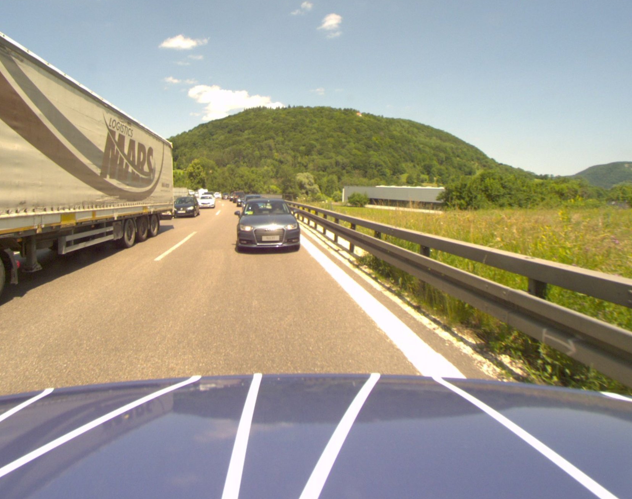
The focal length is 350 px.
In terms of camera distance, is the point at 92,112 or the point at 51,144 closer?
the point at 51,144

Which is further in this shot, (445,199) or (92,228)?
(445,199)

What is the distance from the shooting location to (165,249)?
10.3 meters

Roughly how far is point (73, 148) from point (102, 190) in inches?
62.3

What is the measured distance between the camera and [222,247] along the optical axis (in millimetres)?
10500

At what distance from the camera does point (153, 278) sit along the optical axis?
22.6 feet

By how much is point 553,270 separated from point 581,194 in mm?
101945

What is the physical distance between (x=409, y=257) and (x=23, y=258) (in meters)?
7.03

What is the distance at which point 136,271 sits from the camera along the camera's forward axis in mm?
7436

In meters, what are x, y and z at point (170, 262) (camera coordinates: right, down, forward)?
(-3.68, 0.35, 8.28)

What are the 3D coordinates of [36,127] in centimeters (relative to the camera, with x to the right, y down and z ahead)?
(-484, -206, 505)

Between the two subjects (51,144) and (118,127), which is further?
(118,127)

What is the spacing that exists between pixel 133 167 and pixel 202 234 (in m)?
4.57

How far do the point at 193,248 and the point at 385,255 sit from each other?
20.8 feet

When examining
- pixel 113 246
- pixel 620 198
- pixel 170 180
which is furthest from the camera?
pixel 620 198

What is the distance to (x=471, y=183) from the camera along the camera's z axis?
199ft

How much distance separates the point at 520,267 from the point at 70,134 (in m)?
8.00

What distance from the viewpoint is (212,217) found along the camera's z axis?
2372 centimetres

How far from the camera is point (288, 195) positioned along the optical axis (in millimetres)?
32156

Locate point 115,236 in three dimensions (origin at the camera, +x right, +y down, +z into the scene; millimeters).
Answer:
(-5474, -319, 8656)

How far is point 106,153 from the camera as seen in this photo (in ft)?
25.6

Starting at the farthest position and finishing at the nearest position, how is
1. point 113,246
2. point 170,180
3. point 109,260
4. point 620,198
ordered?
point 620,198 → point 170,180 → point 113,246 → point 109,260

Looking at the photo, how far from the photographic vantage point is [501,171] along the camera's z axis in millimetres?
71737
